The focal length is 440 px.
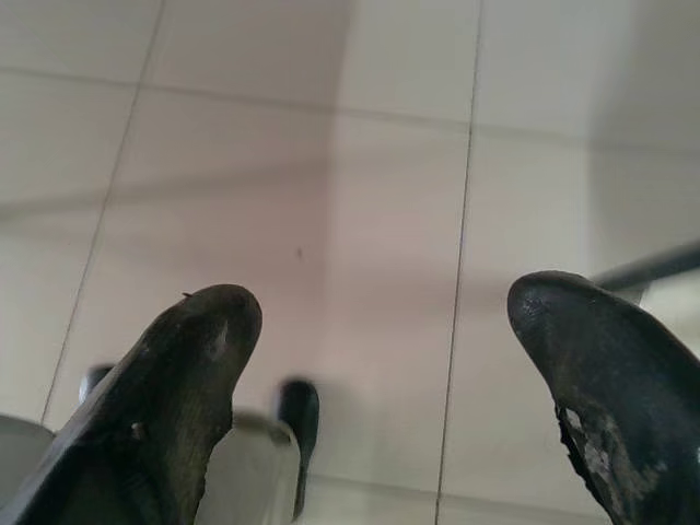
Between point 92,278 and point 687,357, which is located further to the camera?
point 92,278

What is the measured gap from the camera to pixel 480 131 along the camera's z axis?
28.04 inches

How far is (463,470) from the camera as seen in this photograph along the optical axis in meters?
0.589

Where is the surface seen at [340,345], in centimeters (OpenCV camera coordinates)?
(-1.6, 12.9, 62.4)

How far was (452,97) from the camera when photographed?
728 millimetres

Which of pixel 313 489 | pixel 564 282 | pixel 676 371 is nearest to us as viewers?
pixel 676 371

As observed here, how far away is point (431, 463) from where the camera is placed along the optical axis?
0.590 m

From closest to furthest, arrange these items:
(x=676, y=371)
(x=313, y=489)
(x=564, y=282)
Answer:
(x=676, y=371) < (x=564, y=282) < (x=313, y=489)

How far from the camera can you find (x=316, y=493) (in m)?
0.576

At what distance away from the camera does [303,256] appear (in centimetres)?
65.4

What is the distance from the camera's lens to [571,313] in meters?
0.079

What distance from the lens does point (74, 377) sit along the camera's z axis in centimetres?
60.9

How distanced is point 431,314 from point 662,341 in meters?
0.579

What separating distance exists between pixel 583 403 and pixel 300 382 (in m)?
0.570

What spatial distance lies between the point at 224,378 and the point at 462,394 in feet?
1.918

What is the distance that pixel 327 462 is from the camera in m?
0.586

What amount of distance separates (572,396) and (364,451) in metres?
0.568

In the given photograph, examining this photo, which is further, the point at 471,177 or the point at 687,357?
the point at 471,177

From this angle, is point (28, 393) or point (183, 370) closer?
point (183, 370)

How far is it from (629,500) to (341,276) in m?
0.586

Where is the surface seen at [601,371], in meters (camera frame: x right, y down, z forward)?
(0.040, 0.019, 0.070)

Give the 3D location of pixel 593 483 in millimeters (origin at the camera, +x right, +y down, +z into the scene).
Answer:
(40, 38, 71)
